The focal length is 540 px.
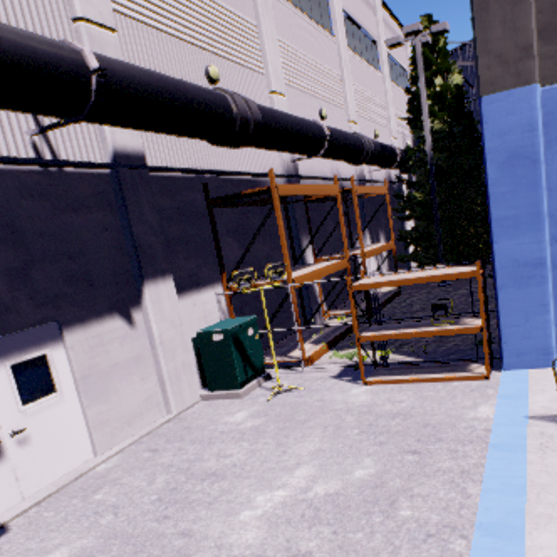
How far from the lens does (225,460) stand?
8.34 metres

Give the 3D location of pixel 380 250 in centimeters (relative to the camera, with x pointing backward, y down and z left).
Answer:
(-2047, -94, -391)

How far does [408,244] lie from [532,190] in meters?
19.1

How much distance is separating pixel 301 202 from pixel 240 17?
18.1 ft

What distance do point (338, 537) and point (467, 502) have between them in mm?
1569

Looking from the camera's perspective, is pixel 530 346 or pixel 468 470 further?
pixel 530 346

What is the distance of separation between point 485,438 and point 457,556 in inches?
111

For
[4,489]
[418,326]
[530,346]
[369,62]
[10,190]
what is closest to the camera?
[4,489]

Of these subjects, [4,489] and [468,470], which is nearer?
[468,470]

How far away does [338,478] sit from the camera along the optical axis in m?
6.97

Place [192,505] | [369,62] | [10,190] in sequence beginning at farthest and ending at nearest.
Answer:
[369,62], [10,190], [192,505]

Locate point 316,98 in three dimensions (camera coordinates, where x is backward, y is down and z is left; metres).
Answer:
(-21.71, -6.71, -1.55)

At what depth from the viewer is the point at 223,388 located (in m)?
11.9

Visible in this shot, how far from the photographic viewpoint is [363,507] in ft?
20.0

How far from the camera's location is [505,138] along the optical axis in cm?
964

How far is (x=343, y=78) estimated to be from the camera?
81.4ft

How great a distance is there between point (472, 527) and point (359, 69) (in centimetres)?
2586

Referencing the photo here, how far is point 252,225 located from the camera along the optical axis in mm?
15746

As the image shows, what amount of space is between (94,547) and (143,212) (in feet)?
21.9

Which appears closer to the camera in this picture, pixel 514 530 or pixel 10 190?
pixel 514 530

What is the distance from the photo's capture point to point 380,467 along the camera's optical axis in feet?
23.2

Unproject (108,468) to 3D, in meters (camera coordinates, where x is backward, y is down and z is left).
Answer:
(-8.93, 3.26, 2.86)

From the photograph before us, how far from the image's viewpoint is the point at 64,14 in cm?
1055
